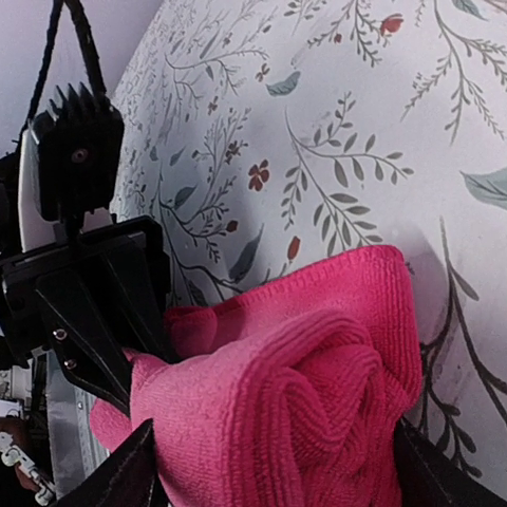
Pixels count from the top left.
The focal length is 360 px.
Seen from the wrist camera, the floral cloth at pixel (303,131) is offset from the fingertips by 14 millimetres right.
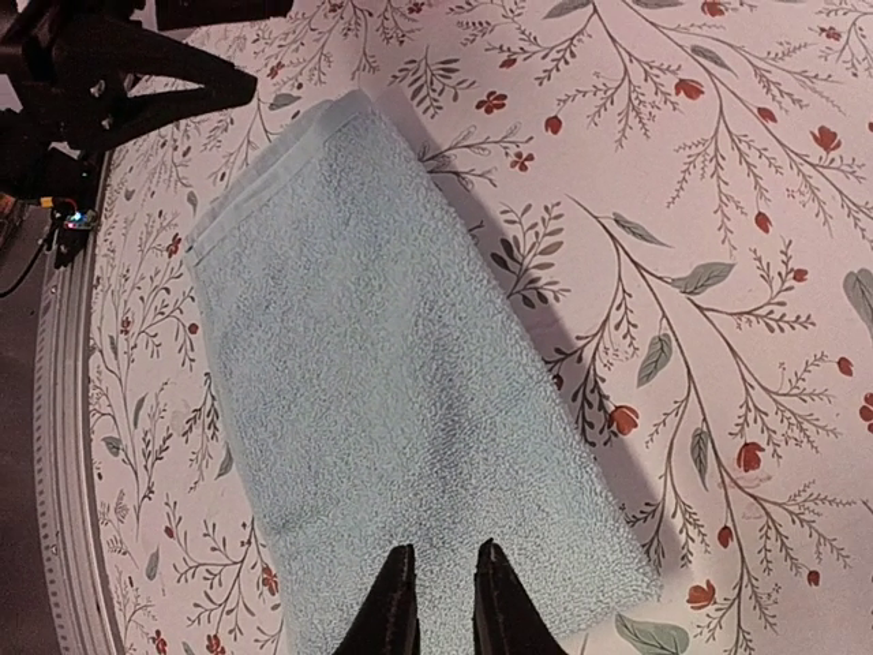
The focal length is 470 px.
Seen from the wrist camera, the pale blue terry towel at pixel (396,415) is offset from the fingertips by 19 millimetres left.
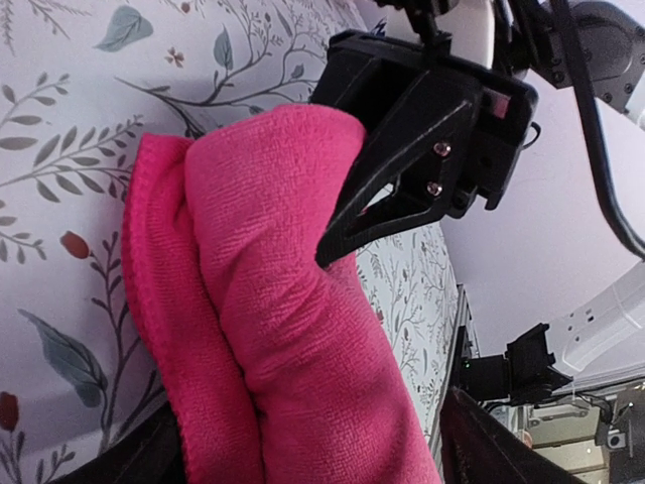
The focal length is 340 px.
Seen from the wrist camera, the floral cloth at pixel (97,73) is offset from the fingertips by 78 millimetres left.
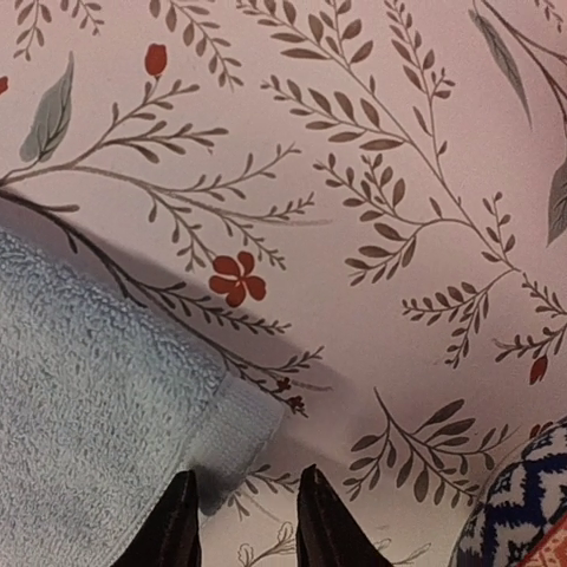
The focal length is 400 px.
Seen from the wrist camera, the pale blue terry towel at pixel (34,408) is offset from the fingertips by 61 millimetres left.
